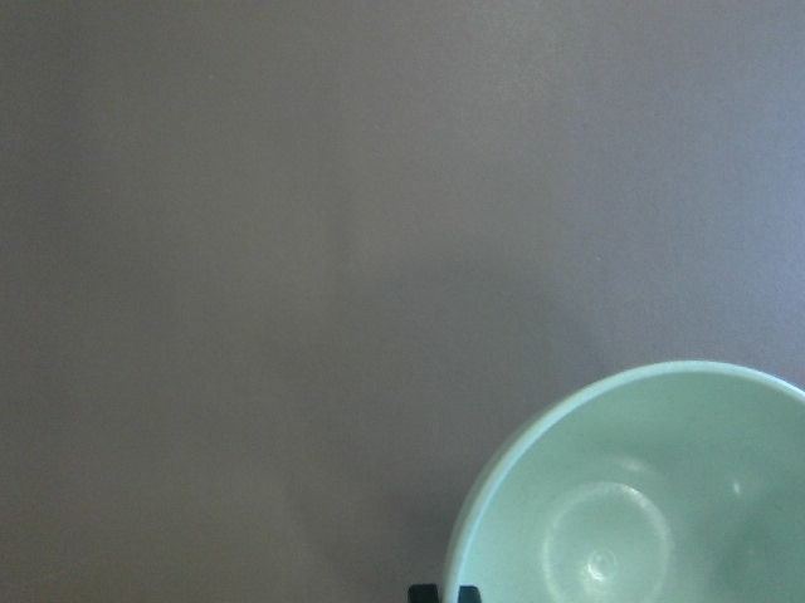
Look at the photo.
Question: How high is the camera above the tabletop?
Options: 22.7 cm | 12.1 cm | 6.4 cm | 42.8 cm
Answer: 22.7 cm

